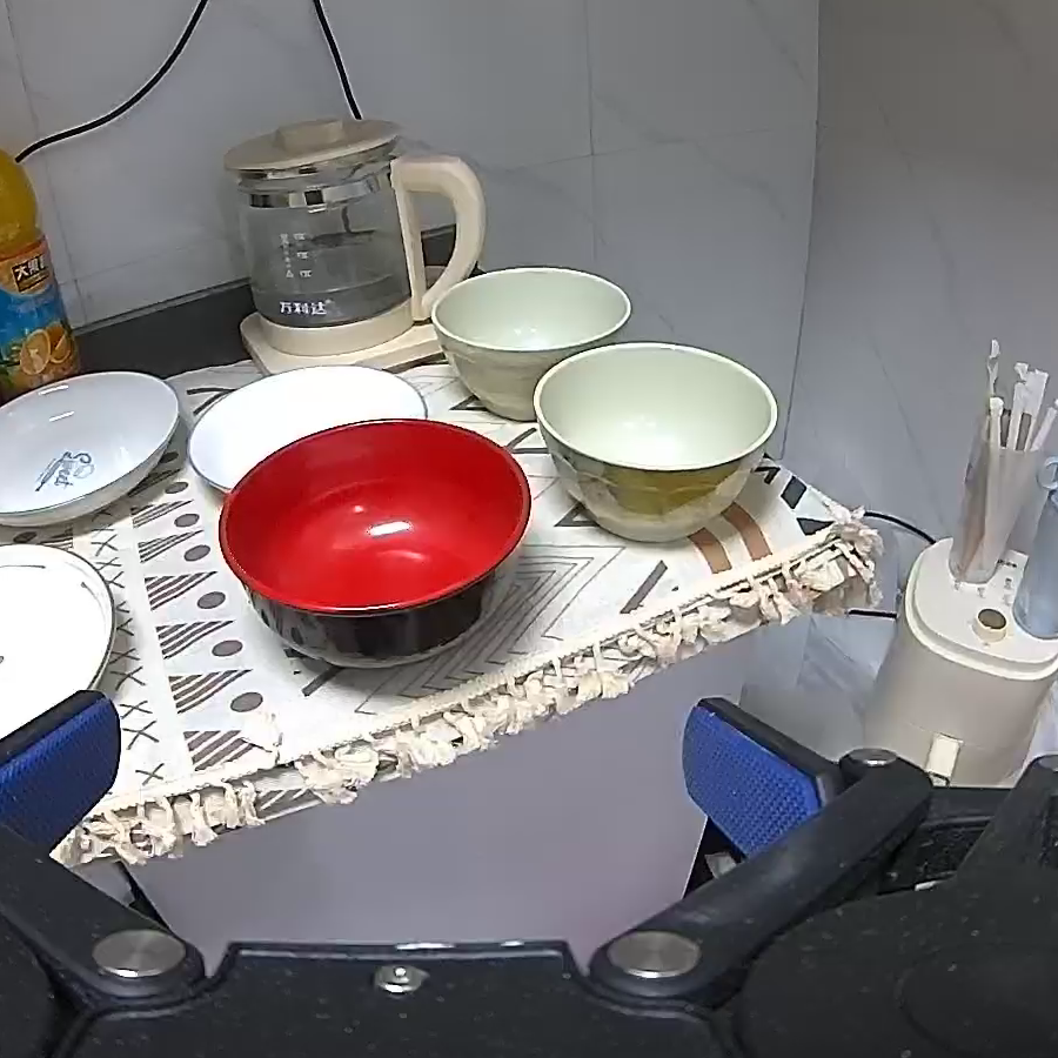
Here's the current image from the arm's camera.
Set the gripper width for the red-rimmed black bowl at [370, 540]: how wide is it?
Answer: 16.3 cm.
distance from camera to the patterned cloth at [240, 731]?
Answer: 45.8 cm.
